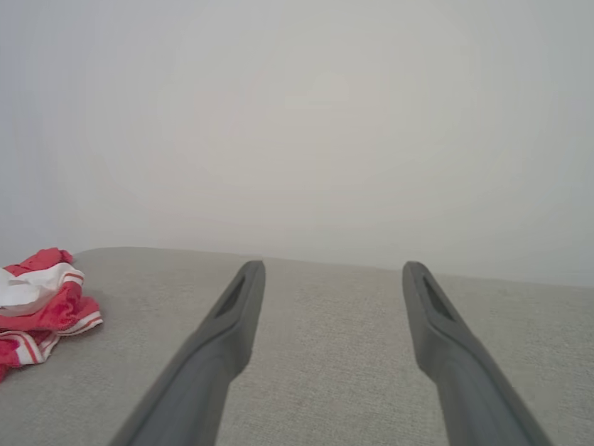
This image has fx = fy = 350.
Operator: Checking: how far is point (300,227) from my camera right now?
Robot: Approximately 69.0 centimeters.
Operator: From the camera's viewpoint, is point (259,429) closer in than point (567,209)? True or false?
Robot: True
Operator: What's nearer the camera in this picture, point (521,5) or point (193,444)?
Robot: Point (193,444) is in front.
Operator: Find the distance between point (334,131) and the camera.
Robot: Somewhere near 59.4 centimeters.
